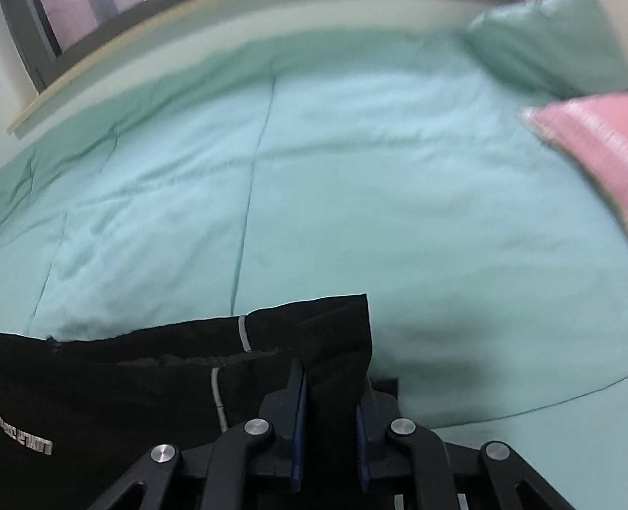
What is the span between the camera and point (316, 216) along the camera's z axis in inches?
14.38

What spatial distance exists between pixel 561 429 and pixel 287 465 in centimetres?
27.1

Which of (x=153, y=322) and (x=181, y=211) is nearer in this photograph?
(x=153, y=322)

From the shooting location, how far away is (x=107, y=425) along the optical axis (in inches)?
6.85

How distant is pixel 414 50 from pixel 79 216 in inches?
29.82

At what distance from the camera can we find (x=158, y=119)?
1.948 ft

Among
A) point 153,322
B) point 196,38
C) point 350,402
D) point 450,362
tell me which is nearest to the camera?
point 350,402

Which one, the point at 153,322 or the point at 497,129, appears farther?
the point at 497,129

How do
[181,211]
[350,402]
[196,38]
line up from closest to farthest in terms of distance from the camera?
[350,402]
[181,211]
[196,38]

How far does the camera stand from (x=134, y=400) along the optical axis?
0.18 m

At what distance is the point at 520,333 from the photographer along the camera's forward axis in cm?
23.9

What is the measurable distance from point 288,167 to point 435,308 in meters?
0.28

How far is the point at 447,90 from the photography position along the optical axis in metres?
0.48

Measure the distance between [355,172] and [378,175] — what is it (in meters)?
0.03

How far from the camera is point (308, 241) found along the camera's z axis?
1.136ft

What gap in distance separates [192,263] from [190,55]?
580mm

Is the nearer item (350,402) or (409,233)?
(350,402)

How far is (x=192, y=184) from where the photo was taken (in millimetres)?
448

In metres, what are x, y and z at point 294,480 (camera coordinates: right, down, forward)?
(-0.006, 0.056, 0.062)

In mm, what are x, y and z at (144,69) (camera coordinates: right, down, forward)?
(-433, -485, 600)

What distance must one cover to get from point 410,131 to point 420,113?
5.8 centimetres

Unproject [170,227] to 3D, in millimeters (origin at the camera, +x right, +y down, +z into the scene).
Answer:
(-199, -42, 400)

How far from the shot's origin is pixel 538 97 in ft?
1.41
